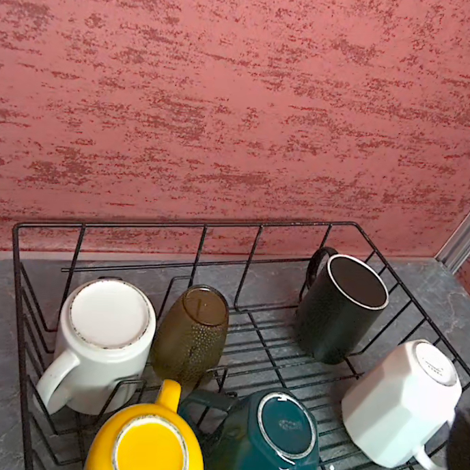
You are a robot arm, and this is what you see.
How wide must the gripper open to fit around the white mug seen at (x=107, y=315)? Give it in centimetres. approx. 7.7 centimeters
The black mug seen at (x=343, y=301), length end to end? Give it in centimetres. approx. 12.3 centimeters
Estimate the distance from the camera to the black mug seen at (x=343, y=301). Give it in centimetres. approx. 51.7 centimeters
